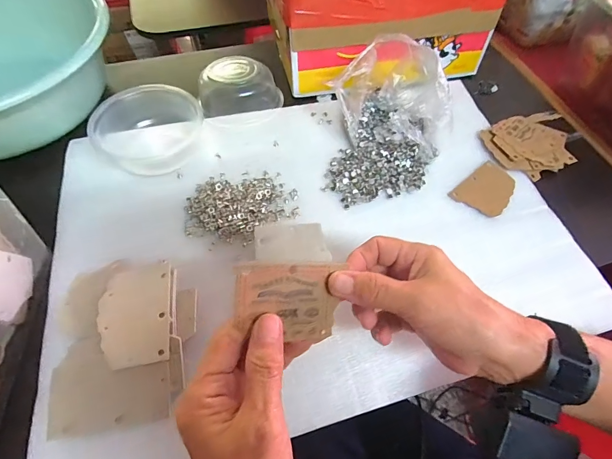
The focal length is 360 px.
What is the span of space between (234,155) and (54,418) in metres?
0.292

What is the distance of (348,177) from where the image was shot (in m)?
0.407

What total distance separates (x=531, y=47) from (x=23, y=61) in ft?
2.796

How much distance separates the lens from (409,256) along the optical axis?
0.256 meters

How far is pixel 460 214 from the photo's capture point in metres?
0.388

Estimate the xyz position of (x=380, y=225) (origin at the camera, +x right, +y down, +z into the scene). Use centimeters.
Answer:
(8.2, -0.5, 38.1)

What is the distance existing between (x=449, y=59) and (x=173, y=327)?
49.4cm

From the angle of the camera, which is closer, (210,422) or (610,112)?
(210,422)

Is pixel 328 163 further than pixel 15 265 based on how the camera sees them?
Yes

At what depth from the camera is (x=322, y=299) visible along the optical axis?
0.250 meters

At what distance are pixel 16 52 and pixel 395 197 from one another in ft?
1.797

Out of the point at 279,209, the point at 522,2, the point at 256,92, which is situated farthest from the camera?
the point at 522,2

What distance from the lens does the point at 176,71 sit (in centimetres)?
57.8

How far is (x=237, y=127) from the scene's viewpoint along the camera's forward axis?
0.458m

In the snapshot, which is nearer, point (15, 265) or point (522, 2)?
point (15, 265)

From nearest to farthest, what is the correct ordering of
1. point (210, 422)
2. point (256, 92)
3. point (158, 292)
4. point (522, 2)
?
1. point (210, 422)
2. point (158, 292)
3. point (256, 92)
4. point (522, 2)

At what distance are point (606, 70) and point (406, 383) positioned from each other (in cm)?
55.3

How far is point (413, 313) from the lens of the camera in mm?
225

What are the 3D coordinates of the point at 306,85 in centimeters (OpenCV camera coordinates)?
(0.2, -19.6, 48.7)

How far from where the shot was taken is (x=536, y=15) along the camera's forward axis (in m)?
0.606

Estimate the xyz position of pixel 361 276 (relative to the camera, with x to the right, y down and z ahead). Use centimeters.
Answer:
(3.9, 3.2, 24.3)

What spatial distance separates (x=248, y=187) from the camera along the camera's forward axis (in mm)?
399

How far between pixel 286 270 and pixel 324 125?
27.1cm
